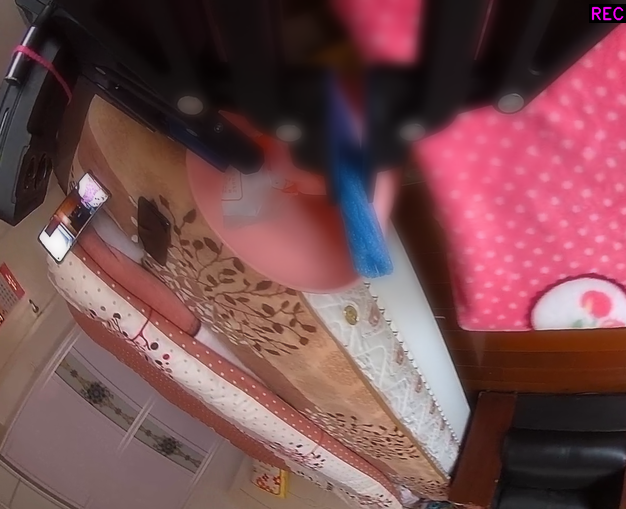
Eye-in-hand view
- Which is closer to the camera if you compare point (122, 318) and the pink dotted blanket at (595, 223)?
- The pink dotted blanket at (595, 223).
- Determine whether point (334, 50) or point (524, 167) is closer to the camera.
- Point (524, 167).
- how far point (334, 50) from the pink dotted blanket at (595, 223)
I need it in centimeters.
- 38.9 cm.
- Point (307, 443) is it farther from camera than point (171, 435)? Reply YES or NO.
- NO.
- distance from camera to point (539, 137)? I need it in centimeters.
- 16.7 cm.
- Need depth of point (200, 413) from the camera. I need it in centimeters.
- 153.5 cm.
